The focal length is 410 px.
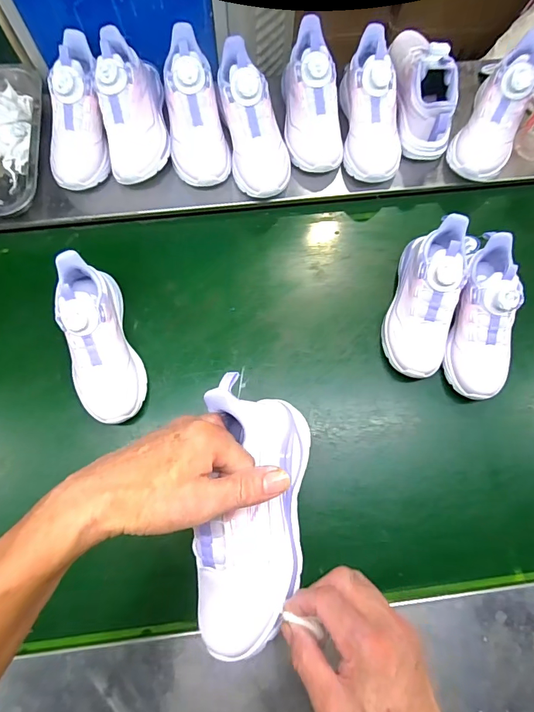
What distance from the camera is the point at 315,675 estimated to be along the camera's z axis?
0.950 feet

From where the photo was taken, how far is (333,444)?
0.561 meters

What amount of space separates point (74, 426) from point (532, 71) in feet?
2.697

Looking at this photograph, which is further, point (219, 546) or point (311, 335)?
point (311, 335)

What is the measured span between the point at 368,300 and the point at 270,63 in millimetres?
469

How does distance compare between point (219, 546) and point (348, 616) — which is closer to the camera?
point (348, 616)

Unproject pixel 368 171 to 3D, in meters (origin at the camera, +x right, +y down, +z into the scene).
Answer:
(0.151, -0.274, 0.609)

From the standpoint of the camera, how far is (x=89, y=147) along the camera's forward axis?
23.35 inches

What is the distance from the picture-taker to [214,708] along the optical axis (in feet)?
1.515

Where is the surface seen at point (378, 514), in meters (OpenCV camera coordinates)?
(0.147, 0.209, 0.541)

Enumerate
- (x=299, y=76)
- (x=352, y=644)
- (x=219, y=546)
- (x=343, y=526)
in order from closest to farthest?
(x=352, y=644), (x=219, y=546), (x=343, y=526), (x=299, y=76)

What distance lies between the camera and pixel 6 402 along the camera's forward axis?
1.902 ft

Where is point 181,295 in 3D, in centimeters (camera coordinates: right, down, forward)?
(-12.6, -8.9, 61.0)

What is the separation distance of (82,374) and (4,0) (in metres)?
0.506

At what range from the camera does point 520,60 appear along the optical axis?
22.71 inches

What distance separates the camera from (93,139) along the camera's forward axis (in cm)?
59.1

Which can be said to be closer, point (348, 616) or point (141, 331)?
point (348, 616)

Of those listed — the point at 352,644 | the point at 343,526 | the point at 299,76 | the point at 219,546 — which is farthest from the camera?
the point at 299,76

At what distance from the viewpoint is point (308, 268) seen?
24.83 inches

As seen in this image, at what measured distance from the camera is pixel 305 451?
38.4 centimetres

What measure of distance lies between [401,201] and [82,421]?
0.606m

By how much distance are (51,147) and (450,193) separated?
618 mm

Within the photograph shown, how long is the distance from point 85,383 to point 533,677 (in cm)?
64.4
